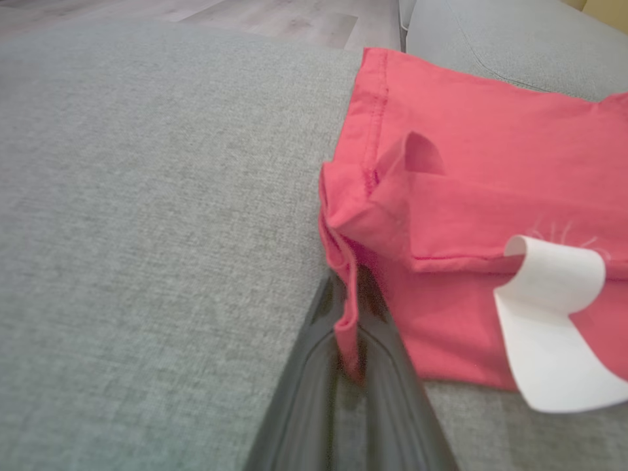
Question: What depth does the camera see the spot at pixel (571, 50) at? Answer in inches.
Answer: 18.2 inches.

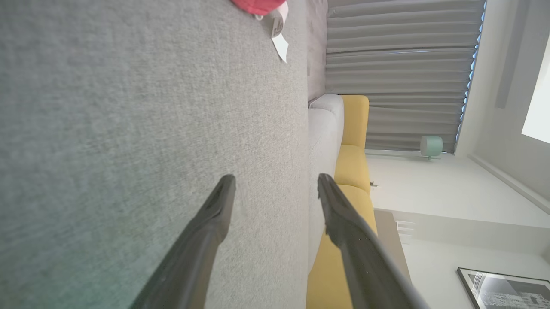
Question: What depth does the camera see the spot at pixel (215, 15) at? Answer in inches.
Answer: 4.6 inches.

